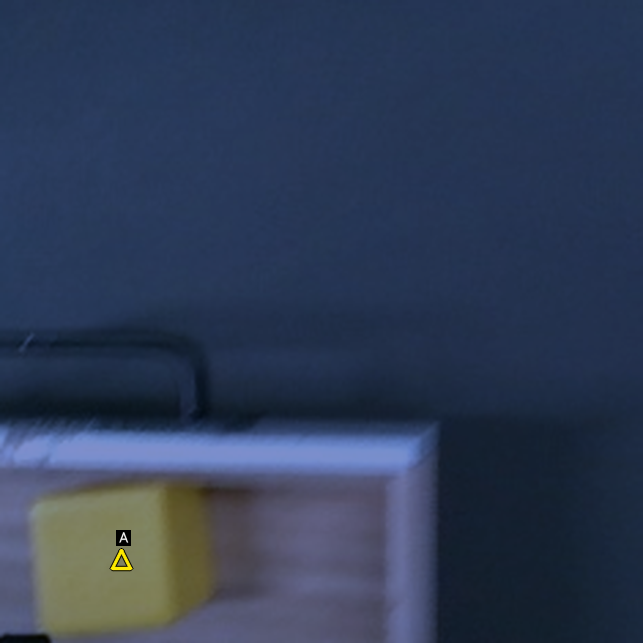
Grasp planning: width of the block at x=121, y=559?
6.5 centimeters
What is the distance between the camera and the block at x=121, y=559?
38.0 centimeters
